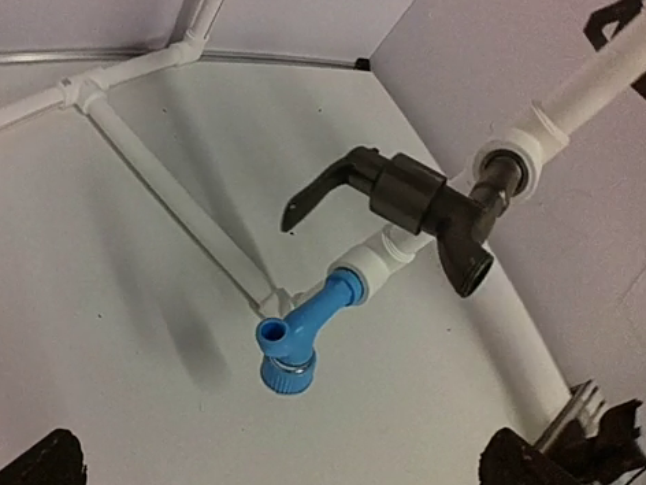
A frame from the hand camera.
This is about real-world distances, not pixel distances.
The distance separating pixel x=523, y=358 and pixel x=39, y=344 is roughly 63.7 centimeters.
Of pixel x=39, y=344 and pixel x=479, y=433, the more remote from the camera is pixel x=479, y=433.
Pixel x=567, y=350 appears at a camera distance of 70.7 centimeters.
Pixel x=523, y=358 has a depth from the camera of 65.5 centimeters.
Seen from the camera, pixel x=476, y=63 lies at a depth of 74.2 centimeters.
